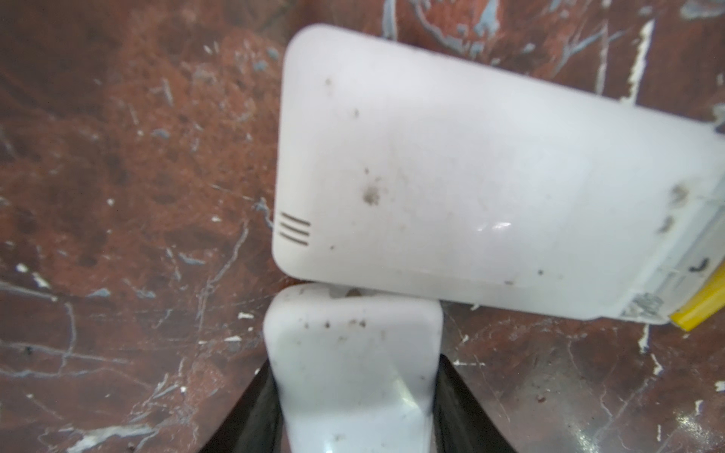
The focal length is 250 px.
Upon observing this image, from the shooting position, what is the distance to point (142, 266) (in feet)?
0.256

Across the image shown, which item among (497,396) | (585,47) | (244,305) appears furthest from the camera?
(497,396)

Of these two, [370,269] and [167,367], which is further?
[167,367]

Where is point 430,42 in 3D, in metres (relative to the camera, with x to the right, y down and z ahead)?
(0.016, -0.040, 0.060)

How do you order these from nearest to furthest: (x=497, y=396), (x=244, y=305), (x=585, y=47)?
(x=585, y=47)
(x=244, y=305)
(x=497, y=396)

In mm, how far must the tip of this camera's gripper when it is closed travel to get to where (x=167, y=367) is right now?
71

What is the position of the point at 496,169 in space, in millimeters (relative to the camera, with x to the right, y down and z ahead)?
(29, -11, 55)

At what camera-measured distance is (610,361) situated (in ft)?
0.354

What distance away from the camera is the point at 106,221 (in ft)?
0.236

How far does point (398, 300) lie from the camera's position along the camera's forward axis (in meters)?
0.072

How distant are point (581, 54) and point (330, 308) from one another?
8.9 cm

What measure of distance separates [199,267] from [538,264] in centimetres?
9.6

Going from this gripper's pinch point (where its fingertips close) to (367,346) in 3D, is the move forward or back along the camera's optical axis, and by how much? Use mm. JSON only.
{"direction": "back", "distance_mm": 20}

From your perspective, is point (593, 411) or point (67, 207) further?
point (593, 411)

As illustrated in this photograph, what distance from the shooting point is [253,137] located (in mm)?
66

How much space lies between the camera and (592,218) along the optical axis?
0.060m

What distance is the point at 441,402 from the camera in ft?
0.281

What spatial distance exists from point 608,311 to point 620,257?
19mm

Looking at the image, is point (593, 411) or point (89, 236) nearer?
point (89, 236)

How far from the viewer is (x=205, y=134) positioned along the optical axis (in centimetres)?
6.5

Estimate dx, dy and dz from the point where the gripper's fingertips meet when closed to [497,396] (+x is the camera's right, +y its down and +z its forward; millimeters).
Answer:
(61, 20, 18)

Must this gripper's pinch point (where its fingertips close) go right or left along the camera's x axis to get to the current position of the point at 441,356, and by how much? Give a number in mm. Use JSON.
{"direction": "right", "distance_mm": 29}

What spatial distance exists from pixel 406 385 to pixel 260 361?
55mm

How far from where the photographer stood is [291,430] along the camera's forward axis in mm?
86

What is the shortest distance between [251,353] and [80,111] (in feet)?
0.269

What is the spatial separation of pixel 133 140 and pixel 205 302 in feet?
0.160

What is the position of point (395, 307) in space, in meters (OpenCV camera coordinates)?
(0.010, 0.021, 0.072)
